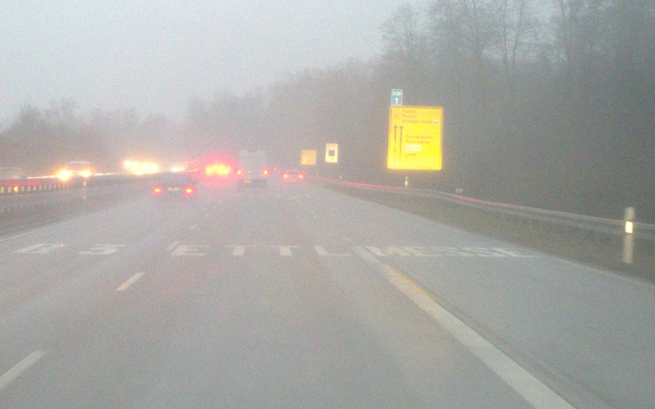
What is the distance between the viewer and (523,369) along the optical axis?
13.5m

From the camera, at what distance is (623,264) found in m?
29.8

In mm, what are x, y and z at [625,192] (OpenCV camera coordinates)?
(5036, -198, 30009)

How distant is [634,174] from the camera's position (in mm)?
29971

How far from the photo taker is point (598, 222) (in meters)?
30.0

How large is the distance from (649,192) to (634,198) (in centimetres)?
27

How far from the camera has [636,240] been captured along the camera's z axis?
29.9 m

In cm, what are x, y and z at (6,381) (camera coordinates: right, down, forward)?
(-219, 120, 1201)

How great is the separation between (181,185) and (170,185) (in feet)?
1.44

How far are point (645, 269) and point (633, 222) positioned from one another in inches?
32.5

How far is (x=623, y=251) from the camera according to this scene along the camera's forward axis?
3010 centimetres

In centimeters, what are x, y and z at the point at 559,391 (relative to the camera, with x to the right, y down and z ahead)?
(158, 127, 1209)

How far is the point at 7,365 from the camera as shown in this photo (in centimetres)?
1351

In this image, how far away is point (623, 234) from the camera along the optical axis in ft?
98.5

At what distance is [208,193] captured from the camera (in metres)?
68.7
